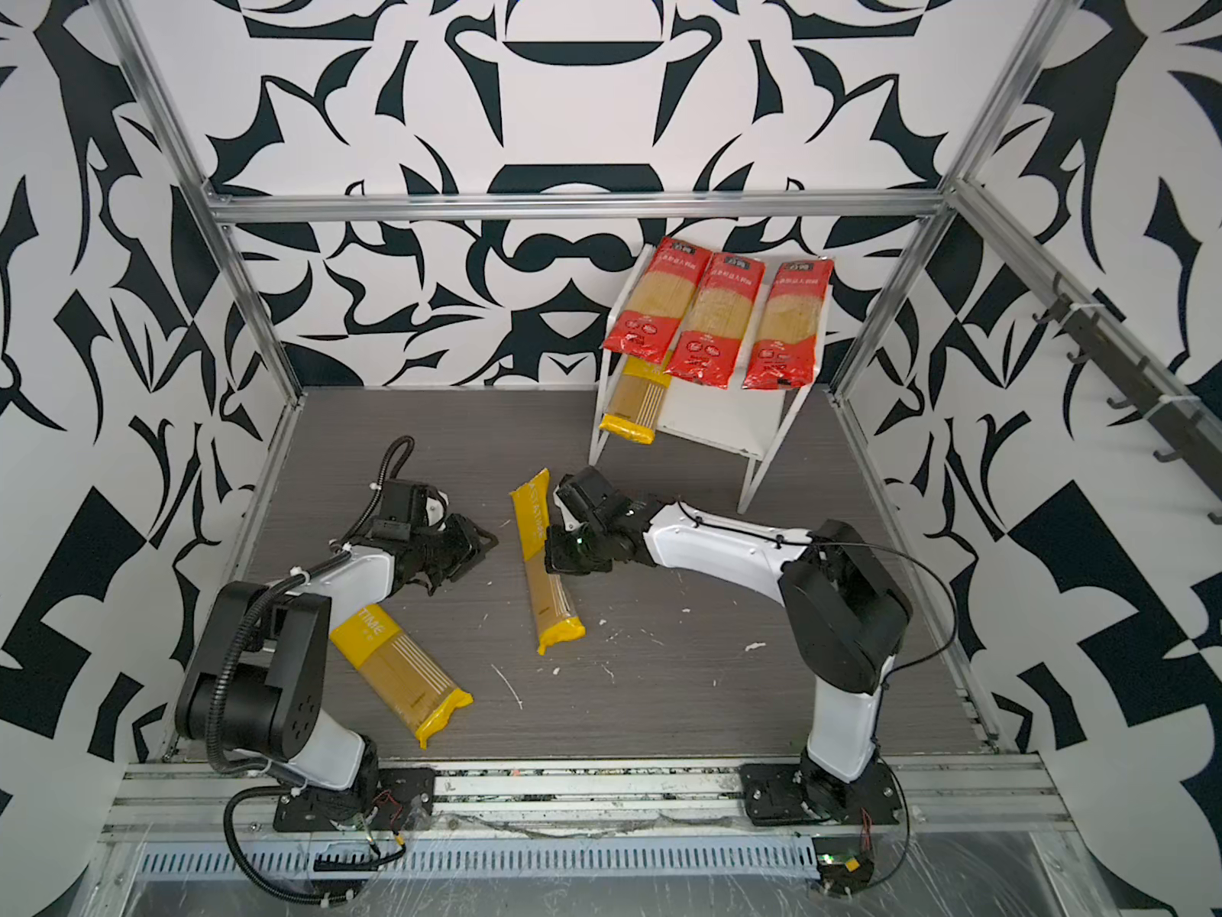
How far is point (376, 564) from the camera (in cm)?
64.4
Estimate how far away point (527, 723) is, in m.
0.821
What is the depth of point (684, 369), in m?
0.779
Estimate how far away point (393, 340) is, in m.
1.200
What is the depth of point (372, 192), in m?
0.958
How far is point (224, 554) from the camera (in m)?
1.040
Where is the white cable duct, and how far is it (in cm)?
(723, 853), 72.2 cm
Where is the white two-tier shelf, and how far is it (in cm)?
(747, 423), 96.4 cm
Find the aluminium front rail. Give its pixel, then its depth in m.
(961, 798), 0.772 m
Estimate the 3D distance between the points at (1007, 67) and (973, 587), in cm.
76.2
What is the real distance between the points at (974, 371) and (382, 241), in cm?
99.7
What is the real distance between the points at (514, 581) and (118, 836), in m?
0.602
